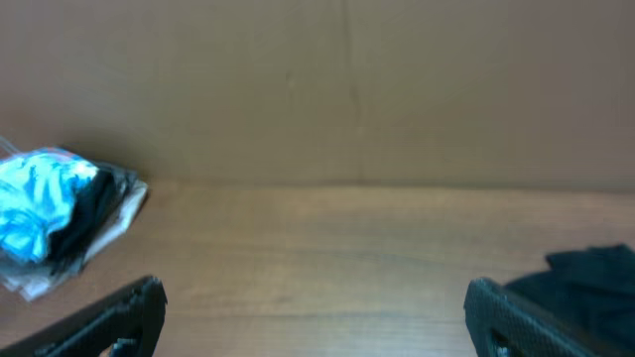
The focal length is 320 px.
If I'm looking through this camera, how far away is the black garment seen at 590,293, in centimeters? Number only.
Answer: 42.4
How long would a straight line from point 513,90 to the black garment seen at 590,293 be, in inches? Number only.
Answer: 11.6
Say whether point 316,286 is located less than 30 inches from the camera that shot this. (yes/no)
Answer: Yes.
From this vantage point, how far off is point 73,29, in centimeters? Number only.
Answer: 50.8
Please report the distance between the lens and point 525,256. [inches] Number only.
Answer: 19.5
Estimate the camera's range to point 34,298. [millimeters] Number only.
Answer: 587
